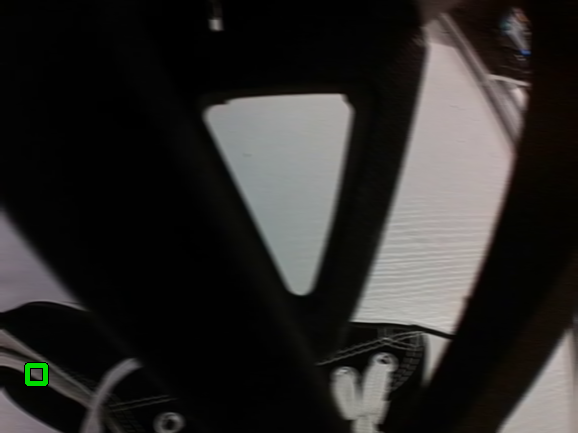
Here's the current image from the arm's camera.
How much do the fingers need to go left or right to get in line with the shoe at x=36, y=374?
Left 0.088 m
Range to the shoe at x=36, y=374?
0.114 m
